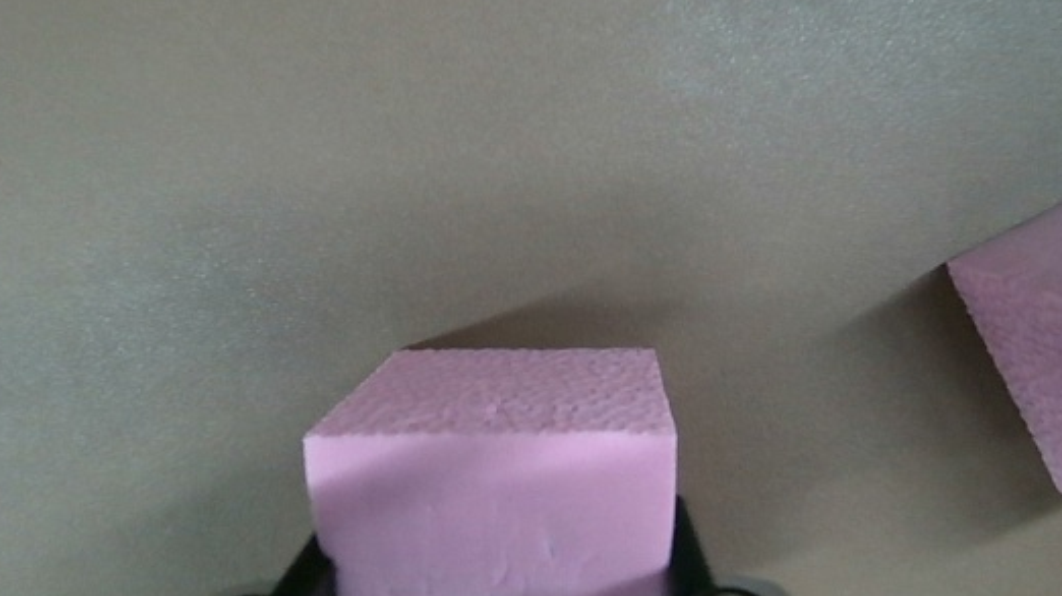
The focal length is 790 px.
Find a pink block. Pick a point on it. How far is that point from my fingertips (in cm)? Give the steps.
Where the fingertips would meet: pixel (508, 531), depth ≈ 16.4 cm
Pink block: pixel (495, 487), depth ≈ 12.4 cm
Ahead = object depth − fingertip depth = 12.4 − 16.4 = -4.0 cm
Right of the fingertips ≈ 0.1 cm
Down from the fingertips ≈ -2.2 cm
Distance = √(ahead² + right² + down²) = √((-4.0)² + 0.1² + (-2.2)²) = 4.6 cm
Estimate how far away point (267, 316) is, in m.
0.183
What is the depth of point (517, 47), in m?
0.173
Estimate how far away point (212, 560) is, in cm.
19.0
